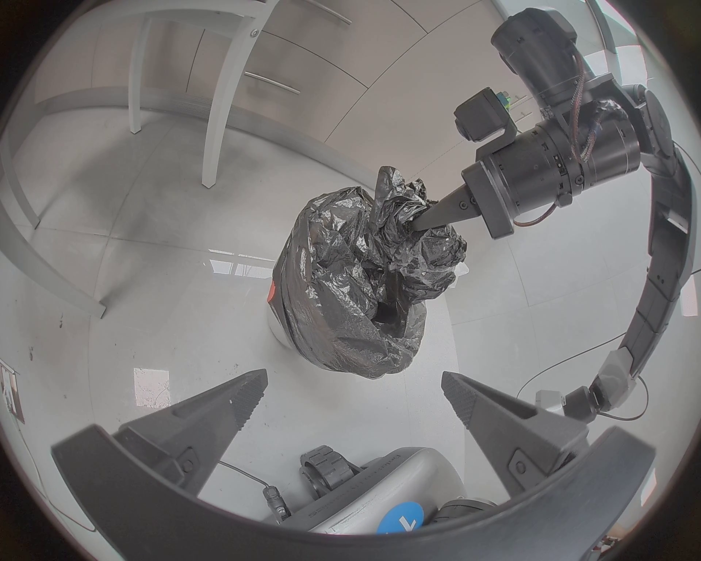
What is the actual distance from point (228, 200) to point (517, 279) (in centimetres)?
110.9

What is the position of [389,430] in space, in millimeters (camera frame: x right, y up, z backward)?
(118, -454, -468)

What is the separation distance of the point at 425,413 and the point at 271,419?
0.566m

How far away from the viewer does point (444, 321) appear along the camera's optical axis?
870mm

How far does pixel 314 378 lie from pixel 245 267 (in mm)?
295

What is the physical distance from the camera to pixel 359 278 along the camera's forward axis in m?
0.219

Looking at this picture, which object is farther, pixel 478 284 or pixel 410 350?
pixel 478 284

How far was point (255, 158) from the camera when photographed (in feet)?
1.588

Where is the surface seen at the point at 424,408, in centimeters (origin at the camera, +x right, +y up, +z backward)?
(27.4, -47.5, -59.0)

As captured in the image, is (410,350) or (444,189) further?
(444,189)

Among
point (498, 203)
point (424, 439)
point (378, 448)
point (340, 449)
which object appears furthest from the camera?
point (424, 439)

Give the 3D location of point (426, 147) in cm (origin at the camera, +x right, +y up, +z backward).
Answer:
(27.5, 47.9, -56.4)

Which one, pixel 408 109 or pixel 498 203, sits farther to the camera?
pixel 408 109

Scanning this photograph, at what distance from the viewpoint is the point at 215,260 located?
34.8 cm

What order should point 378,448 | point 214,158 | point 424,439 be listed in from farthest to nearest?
point 424,439 > point 378,448 > point 214,158

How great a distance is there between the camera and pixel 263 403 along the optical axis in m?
0.323

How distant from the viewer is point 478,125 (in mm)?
96

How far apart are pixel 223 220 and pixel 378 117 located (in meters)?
0.526

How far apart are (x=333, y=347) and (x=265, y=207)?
0.436 m

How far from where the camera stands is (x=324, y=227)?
8.68 inches

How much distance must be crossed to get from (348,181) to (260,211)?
44.3 cm

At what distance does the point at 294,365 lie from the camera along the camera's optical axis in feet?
1.264

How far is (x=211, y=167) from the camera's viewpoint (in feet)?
1.064
